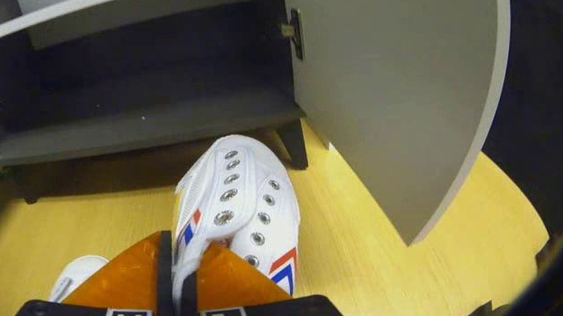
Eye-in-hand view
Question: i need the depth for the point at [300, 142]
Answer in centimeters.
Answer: 43.3

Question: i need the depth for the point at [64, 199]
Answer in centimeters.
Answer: 38.5

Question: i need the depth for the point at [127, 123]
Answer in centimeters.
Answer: 34.6

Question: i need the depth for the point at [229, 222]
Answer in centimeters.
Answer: 13.6

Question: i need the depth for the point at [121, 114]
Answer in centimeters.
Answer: 36.9

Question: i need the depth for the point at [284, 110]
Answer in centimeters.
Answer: 35.8

